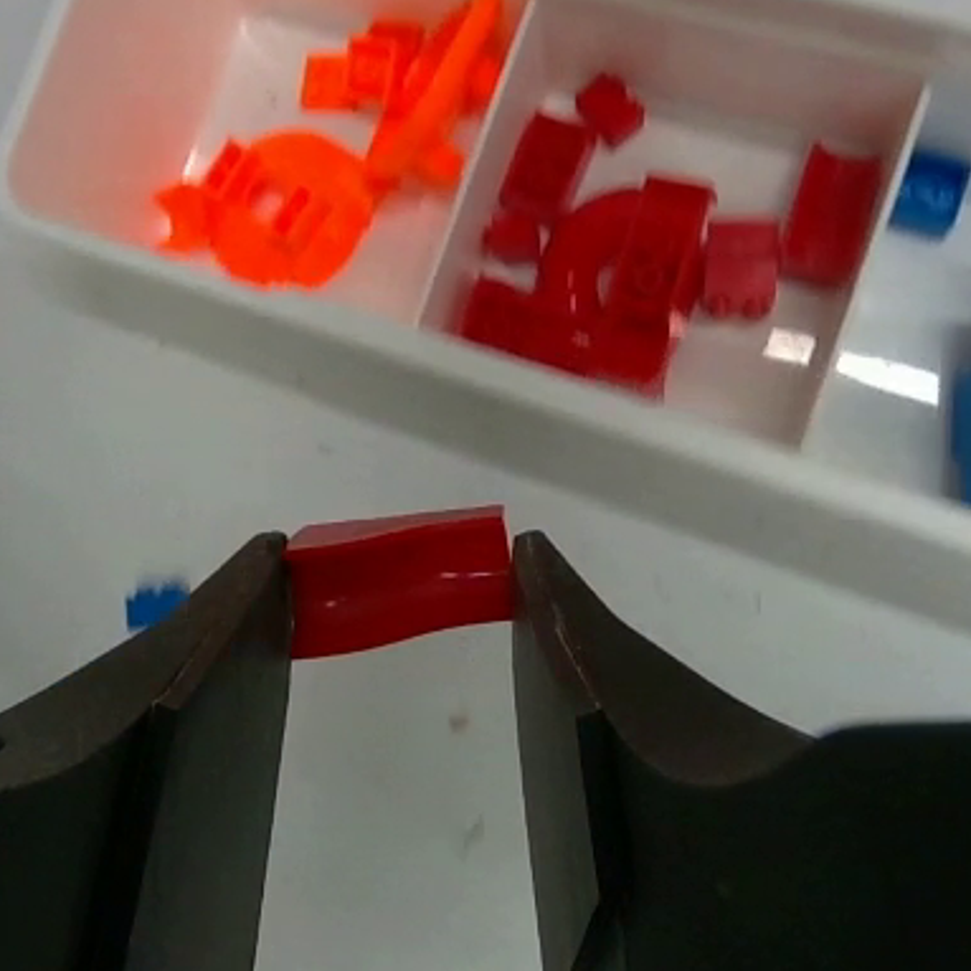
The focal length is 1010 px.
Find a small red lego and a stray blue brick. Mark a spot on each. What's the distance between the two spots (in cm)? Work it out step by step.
Small red lego: at (401, 576), depth ≈ 14.3 cm
Stray blue brick: at (931, 191), depth ≈ 22.7 cm
Gap in the image plane ≈ 14.0 cm
Depth gap = 22.7 - 14.3 = 8.4 cm
Distance = √(gap in the image plane² + depth gap²) = √(14.0² + 8.4²) = 16.3 cm
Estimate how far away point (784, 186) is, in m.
0.244
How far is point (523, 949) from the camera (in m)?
0.242
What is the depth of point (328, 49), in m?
0.281
